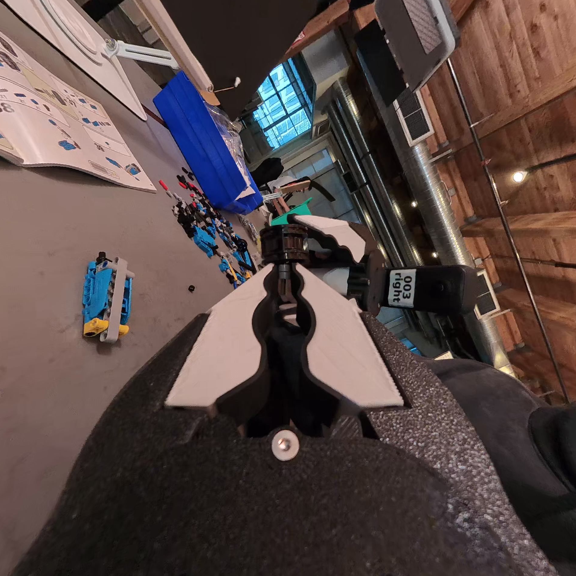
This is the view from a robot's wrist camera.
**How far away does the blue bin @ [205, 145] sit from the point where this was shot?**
about 55.1 cm

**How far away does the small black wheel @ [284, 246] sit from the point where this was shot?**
about 13.9 cm

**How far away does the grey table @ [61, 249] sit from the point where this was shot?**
about 18.5 cm

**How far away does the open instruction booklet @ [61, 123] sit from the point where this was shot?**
about 23.0 cm

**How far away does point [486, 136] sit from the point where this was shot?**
about 308.1 cm

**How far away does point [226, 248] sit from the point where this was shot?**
about 53.8 cm

